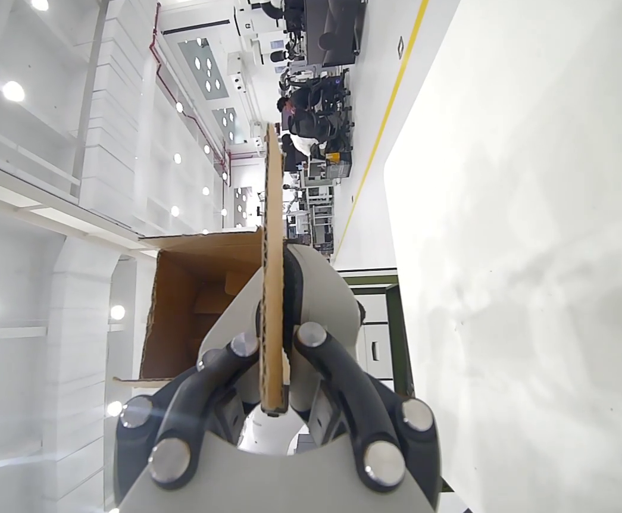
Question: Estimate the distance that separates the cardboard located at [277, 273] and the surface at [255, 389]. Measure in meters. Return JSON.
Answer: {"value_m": 0.04}

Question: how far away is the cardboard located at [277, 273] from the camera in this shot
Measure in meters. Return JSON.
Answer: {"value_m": 0.10}

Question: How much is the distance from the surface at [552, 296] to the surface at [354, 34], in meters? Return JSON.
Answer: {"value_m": 3.51}

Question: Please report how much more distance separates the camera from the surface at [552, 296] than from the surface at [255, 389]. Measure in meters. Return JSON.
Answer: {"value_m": 0.14}

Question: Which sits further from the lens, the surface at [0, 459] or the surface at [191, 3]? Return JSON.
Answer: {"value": "surface at [191, 3]"}

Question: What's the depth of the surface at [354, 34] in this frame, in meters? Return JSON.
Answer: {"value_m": 2.87}

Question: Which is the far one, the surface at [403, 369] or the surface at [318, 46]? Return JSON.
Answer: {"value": "surface at [318, 46]"}

